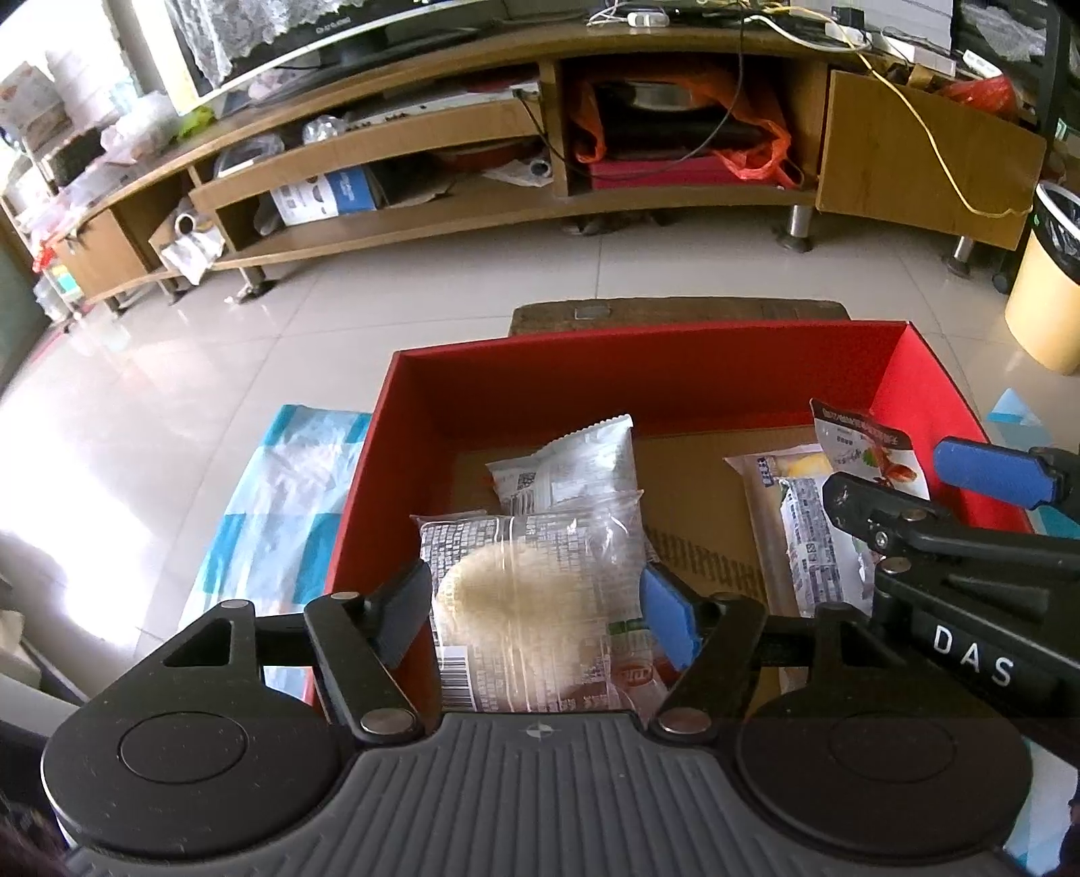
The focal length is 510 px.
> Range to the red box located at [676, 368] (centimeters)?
approx. 24.6 cm
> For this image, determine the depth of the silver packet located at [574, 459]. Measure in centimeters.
approx. 21.9 cm
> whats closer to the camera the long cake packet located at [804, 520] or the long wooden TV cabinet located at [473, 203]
the long cake packet
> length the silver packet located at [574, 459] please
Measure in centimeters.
approx. 6.4 cm
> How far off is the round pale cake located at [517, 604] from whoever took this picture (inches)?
approx. 6.3 in
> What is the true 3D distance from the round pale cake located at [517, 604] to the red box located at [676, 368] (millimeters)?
approx. 148 mm
